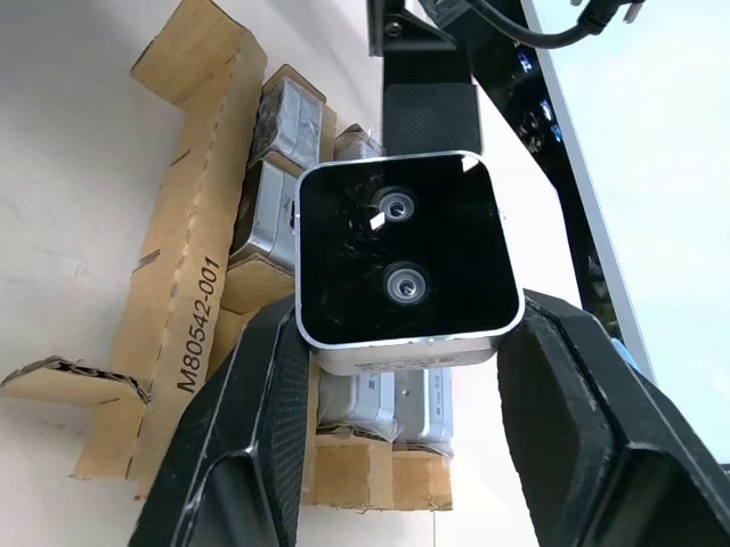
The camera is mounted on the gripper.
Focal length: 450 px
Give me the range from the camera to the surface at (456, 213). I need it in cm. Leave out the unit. 9.5
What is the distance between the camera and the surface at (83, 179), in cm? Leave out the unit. 16.1
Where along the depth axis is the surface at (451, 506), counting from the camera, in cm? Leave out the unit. 18.5
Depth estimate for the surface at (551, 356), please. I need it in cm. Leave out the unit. 6.9
